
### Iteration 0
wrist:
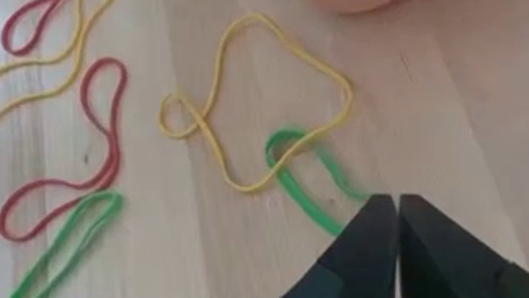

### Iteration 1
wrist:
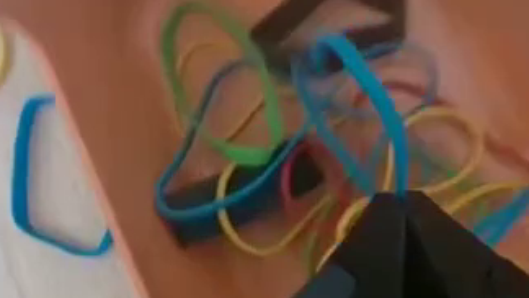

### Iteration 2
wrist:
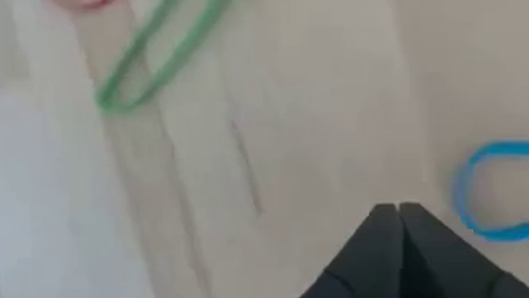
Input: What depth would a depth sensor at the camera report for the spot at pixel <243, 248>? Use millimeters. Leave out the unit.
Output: 207
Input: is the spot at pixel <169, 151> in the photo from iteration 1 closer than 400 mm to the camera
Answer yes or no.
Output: Yes
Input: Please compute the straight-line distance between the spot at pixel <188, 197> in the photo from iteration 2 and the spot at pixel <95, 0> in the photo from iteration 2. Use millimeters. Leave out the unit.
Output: 81
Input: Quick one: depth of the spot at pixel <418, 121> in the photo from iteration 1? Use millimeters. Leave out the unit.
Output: 185
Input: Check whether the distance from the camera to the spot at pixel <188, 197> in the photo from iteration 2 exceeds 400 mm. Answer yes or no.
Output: No
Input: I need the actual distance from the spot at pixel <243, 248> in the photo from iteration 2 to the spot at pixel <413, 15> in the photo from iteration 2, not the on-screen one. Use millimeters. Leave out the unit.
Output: 107
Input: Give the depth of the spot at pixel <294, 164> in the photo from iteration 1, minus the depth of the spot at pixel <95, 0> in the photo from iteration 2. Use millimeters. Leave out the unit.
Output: -29
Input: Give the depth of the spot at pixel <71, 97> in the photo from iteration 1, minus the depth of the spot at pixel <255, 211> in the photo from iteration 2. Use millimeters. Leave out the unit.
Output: -32
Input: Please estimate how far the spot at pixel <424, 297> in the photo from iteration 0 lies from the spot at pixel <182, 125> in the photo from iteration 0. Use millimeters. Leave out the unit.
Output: 231
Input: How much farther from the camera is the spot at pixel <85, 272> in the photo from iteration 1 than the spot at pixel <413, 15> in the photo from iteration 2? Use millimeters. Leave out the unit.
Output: 40
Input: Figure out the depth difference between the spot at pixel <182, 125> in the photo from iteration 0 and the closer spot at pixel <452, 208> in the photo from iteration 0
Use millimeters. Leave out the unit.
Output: 78
